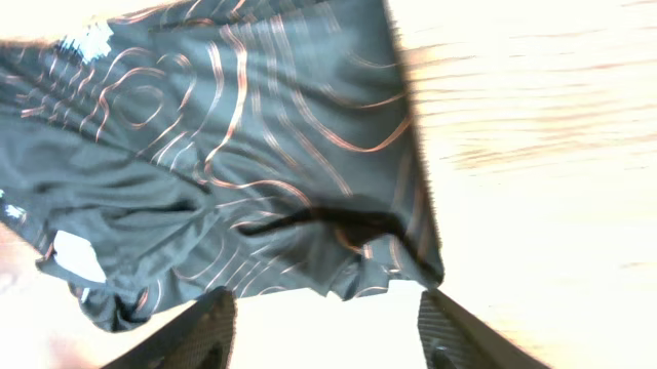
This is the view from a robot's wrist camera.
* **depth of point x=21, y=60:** 23 cm.
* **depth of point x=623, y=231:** 21 cm.
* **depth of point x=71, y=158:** 24 cm.
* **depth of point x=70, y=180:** 26 cm.
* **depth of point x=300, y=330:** 32 cm.
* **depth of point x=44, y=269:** 30 cm.
